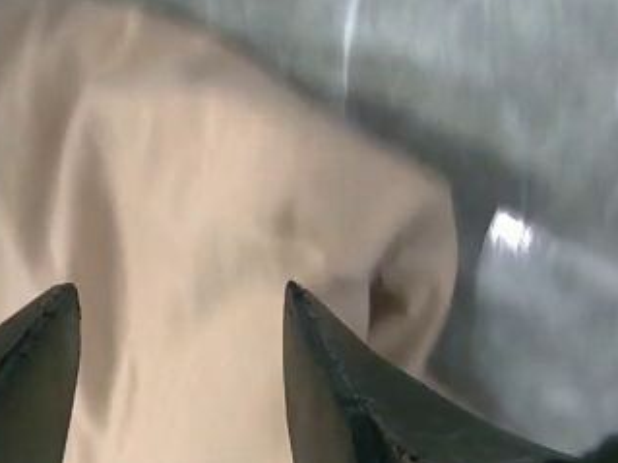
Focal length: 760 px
range to the point at 31,214: 22.7cm.
camera depth of the point at 343,264: 16.3cm.
camera-to-point at 241,415 distance: 20.4cm.
the point at 33,343 range from camera: 10.7cm.
the point at 126,0 camera depth: 22.5cm.
